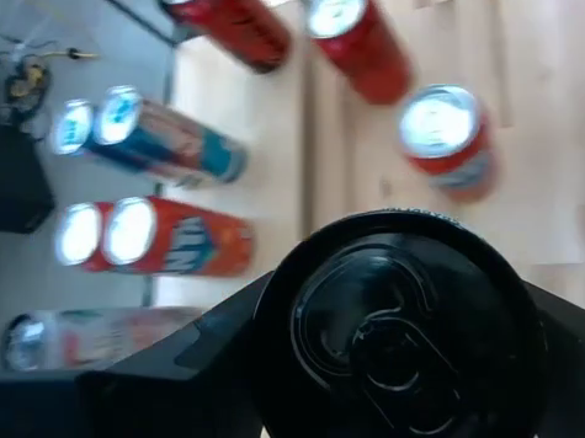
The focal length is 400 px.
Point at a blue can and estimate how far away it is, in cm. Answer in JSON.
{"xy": [143, 129], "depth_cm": 32.7}
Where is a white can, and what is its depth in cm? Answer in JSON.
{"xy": [69, 338], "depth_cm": 30.1}
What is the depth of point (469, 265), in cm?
7.7
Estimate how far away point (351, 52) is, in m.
0.334
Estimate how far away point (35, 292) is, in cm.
202.6
